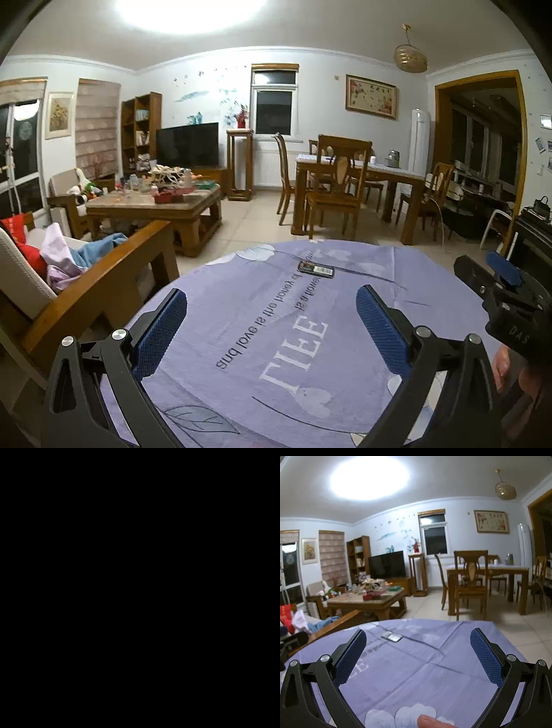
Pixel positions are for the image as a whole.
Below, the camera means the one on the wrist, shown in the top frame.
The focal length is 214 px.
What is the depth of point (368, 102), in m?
2.883
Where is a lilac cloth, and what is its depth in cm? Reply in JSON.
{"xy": [263, 331], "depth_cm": 23.5}
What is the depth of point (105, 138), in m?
2.649
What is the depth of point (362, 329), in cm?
23.8
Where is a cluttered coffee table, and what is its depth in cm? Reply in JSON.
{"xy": [155, 207], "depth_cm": 152.6}
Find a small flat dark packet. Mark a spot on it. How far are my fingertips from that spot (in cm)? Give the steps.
Where the fingertips would meet: pixel (270, 286), depth ~ 13.1 cm
Small flat dark packet: pixel (316, 269), depth ~ 36.5 cm
Ahead = object depth - fingertip depth = 36.5 - 13.1 = 23.4 cm
Right of the fingertips ~ 7.9 cm
Down from the fingertips ~ 3.3 cm
Distance = sqrt(ahead**2 + right**2 + down**2) = sqrt(23.4**2 + 7.9**2 + 3.3**2) = 24.9 cm
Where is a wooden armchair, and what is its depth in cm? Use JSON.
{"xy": [103, 276], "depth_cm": 56.3}
